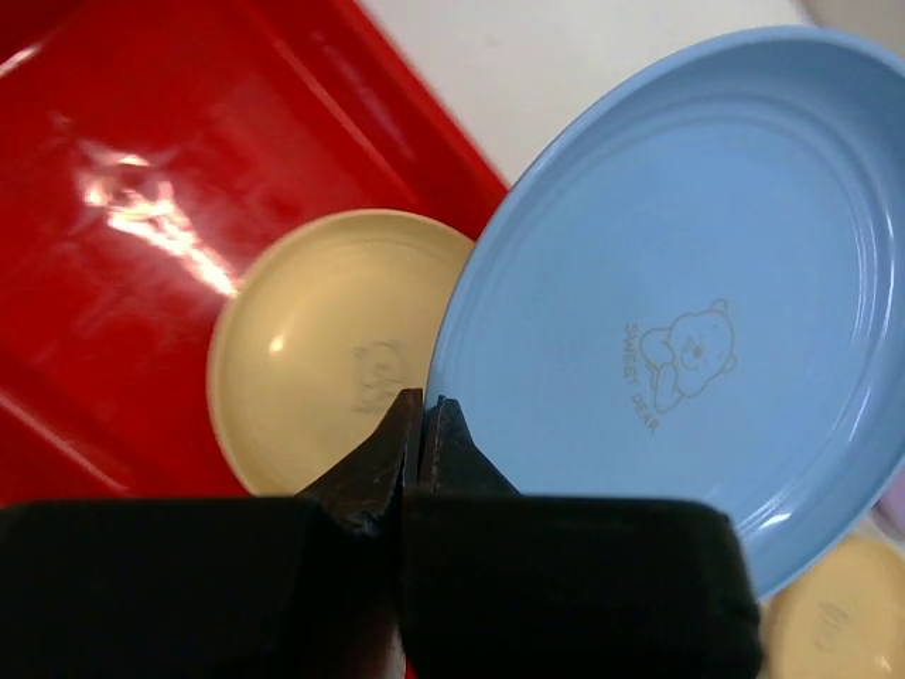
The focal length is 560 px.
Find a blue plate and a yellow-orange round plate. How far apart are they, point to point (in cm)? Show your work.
Blue plate: at (673, 324), depth ≈ 17.6 cm
Yellow-orange round plate: at (328, 326), depth ≈ 32.9 cm
Difference across the image ≈ 14.4 cm
Depth difference = 32.9 − 17.6 = 15.3 cm
Straight-line distance = √(difference across the image² + depth difference²) = √(14.4² + 15.3²) = 21.0 cm
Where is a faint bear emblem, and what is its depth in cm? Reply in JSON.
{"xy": [689, 352], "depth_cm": 18.3}
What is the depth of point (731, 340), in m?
0.19
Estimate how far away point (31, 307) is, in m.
0.29
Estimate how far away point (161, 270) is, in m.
0.31
